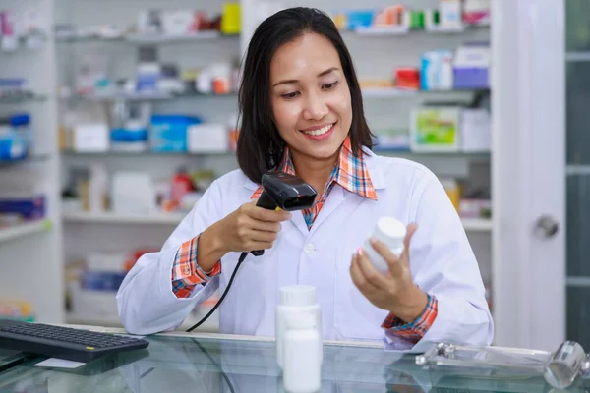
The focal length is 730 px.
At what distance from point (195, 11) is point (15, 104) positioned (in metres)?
1.08

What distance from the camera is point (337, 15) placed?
3596 mm

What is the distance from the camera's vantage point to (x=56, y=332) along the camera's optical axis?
145 centimetres

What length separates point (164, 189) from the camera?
12.9ft

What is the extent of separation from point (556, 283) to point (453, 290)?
2087mm

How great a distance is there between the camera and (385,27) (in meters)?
3.54

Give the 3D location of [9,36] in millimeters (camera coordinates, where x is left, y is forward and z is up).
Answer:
(1416, 3625, 792)

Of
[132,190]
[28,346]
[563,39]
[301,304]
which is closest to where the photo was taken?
[301,304]

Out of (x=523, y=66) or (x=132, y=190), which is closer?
(x=523, y=66)

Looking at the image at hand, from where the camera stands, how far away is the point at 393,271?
3.75ft

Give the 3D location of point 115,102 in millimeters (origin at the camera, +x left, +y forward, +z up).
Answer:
(981, 3998, 513)

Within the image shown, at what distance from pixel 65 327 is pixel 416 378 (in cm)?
75

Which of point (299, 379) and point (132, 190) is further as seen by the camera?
point (132, 190)

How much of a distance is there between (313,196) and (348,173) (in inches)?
16.2

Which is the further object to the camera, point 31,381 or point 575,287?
point 575,287

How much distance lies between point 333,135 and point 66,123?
105 inches

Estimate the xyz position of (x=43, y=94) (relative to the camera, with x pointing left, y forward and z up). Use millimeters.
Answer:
(1324, 3854, 536)

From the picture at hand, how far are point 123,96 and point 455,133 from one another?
5.65 feet

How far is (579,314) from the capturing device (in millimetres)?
3365

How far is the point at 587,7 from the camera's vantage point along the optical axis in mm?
3268

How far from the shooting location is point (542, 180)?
333 cm

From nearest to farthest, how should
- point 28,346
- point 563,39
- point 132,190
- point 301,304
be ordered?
point 301,304
point 28,346
point 563,39
point 132,190

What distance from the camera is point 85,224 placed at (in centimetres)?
437
